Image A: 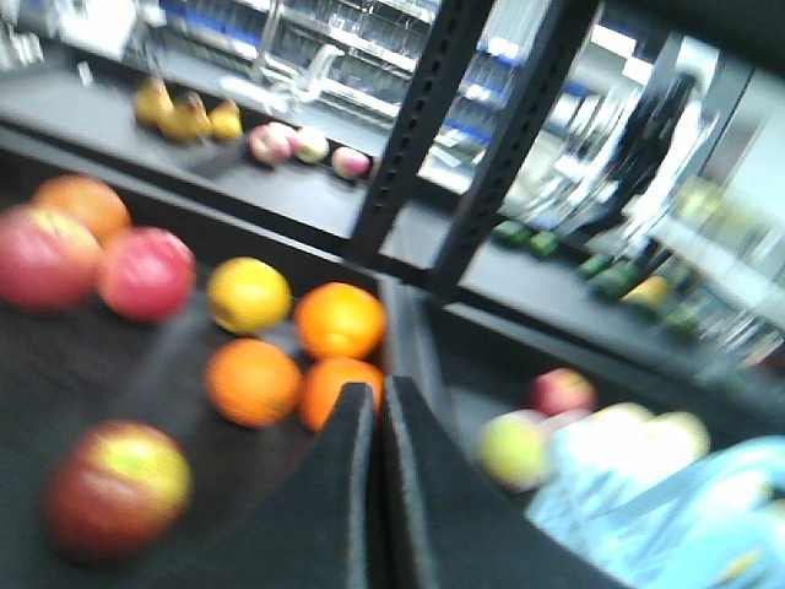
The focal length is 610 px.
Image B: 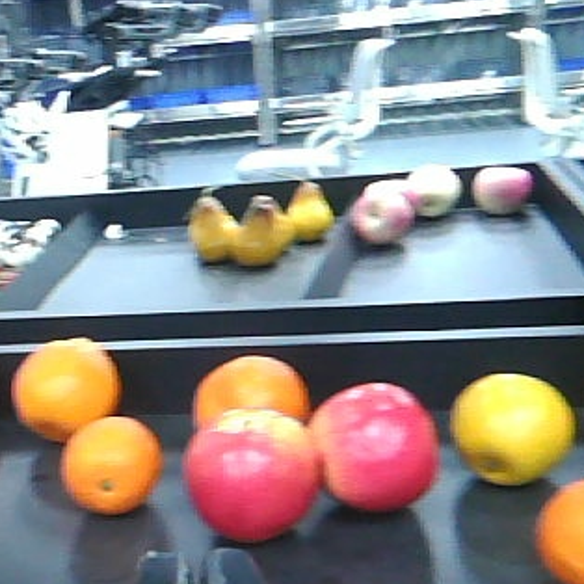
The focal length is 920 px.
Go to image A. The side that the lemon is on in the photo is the left.
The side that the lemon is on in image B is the right.
